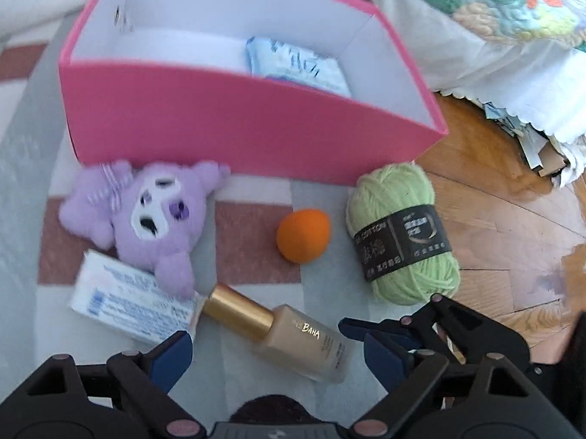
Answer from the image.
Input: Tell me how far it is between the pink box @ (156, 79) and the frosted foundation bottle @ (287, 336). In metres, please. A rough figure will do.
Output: Just about 0.18 m.
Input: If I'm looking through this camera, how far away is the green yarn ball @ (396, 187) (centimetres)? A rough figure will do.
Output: Around 24 cm.
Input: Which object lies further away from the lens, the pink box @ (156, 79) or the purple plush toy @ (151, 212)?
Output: The purple plush toy is the more distant one.
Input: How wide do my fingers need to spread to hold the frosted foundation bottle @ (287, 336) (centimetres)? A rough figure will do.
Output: About 4 cm across.
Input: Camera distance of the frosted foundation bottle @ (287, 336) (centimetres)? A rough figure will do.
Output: Around 21 cm.
